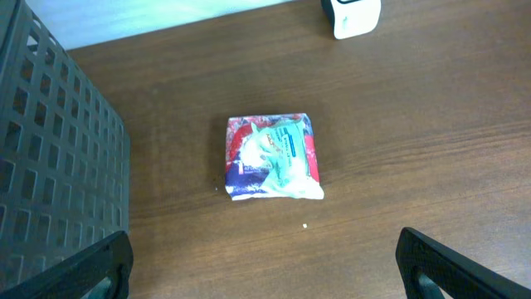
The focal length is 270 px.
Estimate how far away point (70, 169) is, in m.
0.287
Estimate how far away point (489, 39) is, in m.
0.510
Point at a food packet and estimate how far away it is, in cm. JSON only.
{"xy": [270, 153], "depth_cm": 37.6}
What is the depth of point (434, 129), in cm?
44.7
